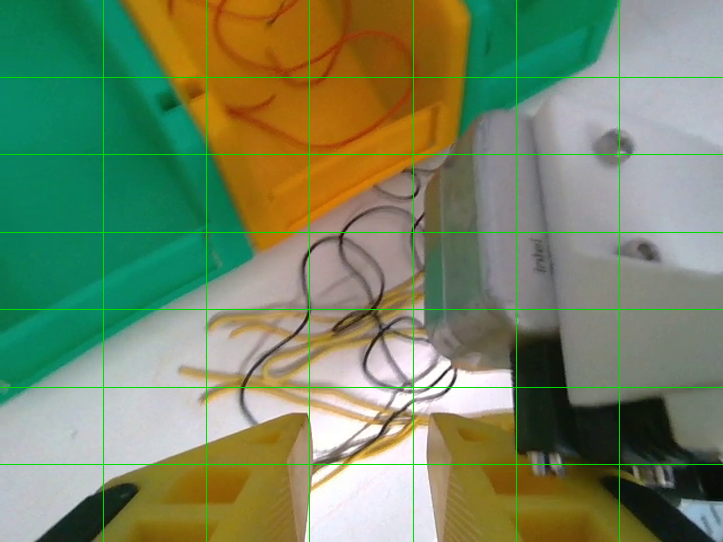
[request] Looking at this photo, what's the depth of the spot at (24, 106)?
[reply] 0.197 metres
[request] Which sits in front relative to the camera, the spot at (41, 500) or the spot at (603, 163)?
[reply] The spot at (603, 163)
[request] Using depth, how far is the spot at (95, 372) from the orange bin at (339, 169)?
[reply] 0.145 metres
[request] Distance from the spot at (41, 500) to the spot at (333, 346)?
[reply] 0.144 metres
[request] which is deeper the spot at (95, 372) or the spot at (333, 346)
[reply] The spot at (333, 346)
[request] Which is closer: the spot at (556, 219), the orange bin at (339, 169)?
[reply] The spot at (556, 219)
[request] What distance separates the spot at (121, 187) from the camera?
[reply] 0.208 metres
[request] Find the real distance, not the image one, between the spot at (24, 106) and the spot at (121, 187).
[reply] 0.053 metres
